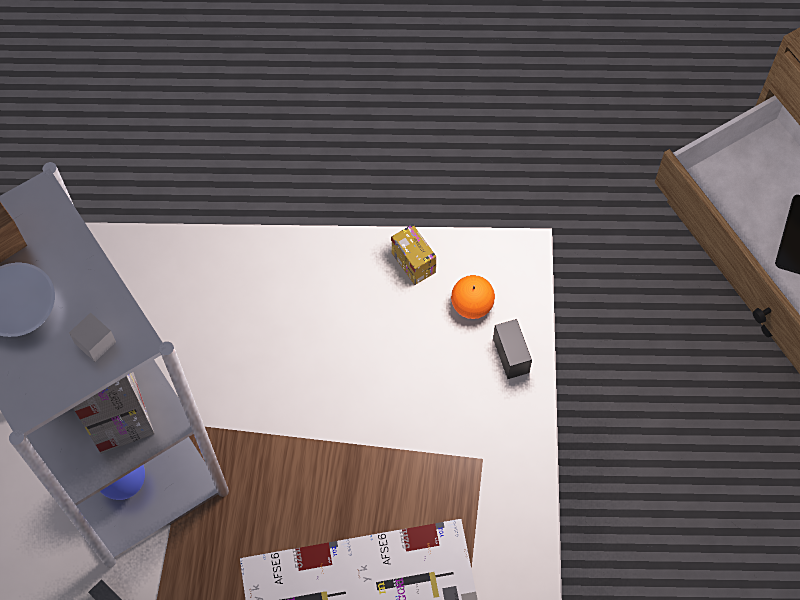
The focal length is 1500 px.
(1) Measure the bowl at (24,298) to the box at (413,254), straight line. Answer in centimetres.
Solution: about 67 cm
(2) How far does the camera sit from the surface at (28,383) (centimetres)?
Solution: about 153 cm
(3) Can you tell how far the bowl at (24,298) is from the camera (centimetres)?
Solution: about 156 cm
